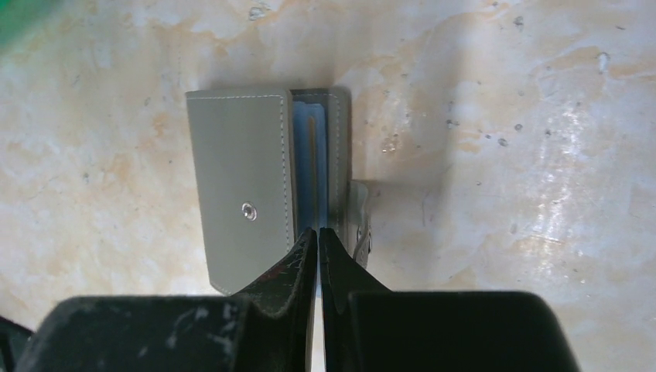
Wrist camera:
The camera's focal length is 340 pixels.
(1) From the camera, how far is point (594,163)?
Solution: ~12 centimetres
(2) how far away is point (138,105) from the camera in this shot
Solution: ~20 centimetres
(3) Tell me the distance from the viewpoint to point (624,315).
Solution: ~13 centimetres
